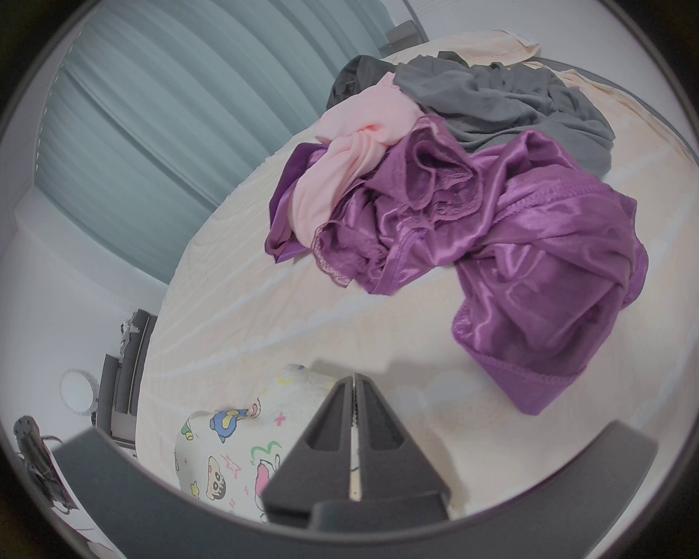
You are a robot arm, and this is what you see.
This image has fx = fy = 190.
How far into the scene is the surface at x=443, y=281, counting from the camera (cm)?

About 11.8 centimetres.

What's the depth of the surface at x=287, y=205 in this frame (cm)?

I'd say 17.4 centimetres.

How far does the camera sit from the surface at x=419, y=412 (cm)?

Close to 9.0 centimetres.

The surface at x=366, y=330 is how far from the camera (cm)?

Approximately 13.2 centimetres.

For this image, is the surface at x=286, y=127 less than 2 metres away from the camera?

Yes.

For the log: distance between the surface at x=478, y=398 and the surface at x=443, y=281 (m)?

I get 0.074 metres.

